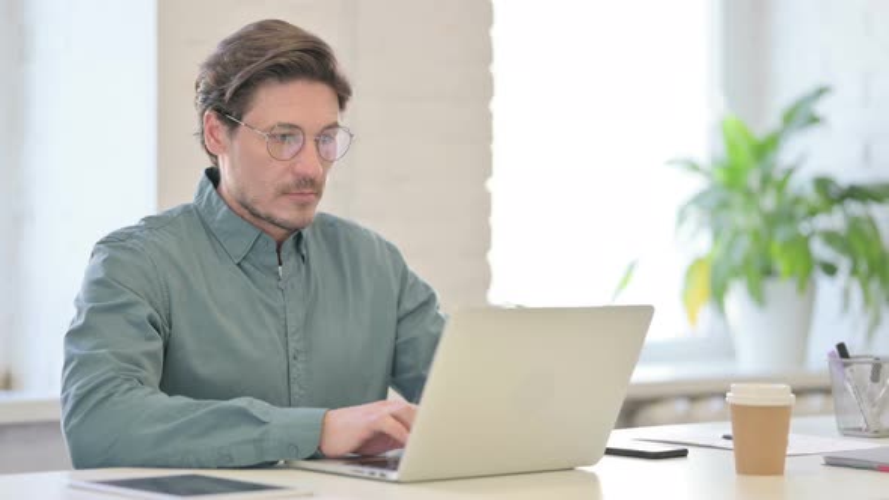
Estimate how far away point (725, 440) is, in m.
3.50
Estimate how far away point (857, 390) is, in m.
3.56
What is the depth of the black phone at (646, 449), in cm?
334.9
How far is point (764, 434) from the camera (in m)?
3.15
